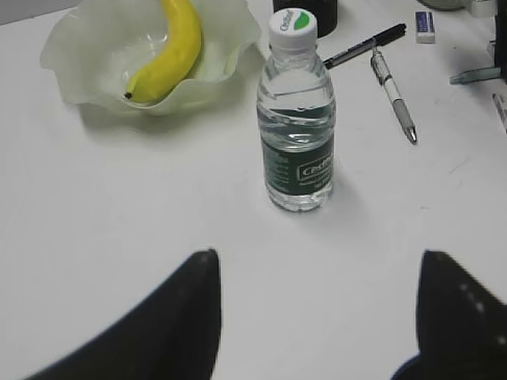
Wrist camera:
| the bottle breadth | 55 millimeters |
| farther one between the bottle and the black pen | the black pen |
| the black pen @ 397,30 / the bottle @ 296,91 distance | 296 millimeters |
